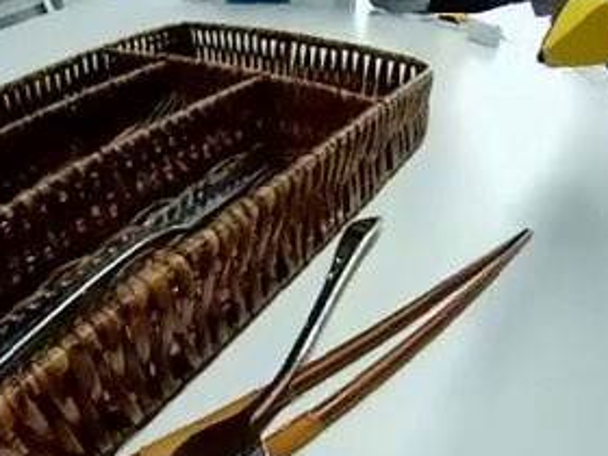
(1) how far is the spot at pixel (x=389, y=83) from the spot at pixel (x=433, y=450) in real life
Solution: 26.5cm
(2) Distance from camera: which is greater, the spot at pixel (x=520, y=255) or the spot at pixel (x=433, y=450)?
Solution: the spot at pixel (x=520, y=255)
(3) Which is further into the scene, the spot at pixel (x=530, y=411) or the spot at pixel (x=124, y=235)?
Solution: the spot at pixel (x=124, y=235)
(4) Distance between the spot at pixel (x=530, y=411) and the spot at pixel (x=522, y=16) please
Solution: 101.0cm
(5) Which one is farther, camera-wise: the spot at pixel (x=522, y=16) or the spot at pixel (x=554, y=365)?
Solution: the spot at pixel (x=522, y=16)
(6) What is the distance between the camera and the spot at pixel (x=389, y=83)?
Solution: 32.8cm
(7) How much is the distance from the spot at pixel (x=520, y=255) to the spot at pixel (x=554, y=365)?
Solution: 6.9cm
